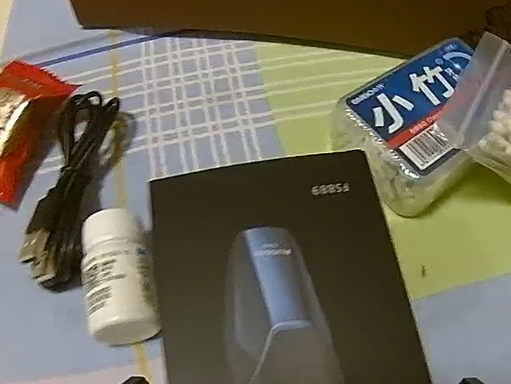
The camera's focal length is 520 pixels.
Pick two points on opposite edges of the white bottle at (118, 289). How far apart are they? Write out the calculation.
True span: about 5.2 cm
Edges: (108, 209), (126, 345)
Span in the image = sqrt((126 - 108)^2 + (345 - 209)^2) = 137 px
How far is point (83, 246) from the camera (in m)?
0.189
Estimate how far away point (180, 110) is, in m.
0.240
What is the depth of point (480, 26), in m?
0.230
